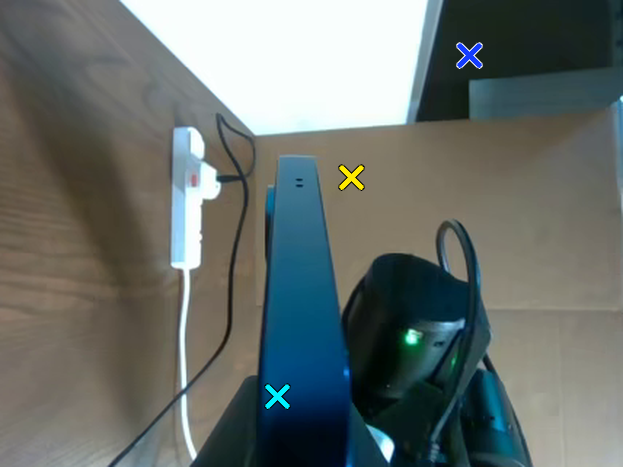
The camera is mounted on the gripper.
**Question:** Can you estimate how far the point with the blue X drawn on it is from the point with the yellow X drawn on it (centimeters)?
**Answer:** 34.1

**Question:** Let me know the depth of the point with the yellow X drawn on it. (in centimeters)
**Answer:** 105.1

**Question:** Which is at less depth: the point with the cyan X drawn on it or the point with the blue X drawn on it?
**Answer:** point with the cyan X drawn on it

